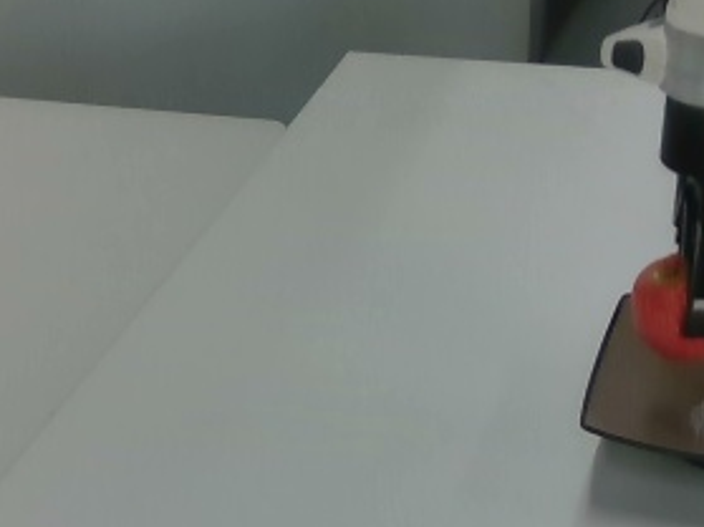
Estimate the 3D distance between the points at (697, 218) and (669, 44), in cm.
12.7
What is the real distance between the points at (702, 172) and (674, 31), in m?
0.101
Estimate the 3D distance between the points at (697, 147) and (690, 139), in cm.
0.7
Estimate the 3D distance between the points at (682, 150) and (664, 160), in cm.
2.2
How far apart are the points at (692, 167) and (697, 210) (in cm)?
3.5
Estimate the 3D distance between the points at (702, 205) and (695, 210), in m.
0.021
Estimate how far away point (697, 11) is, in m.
1.019
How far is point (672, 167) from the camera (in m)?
1.093
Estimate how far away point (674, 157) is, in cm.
108.7
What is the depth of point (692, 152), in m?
1.074
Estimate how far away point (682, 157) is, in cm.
108.2
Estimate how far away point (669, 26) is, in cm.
104.5
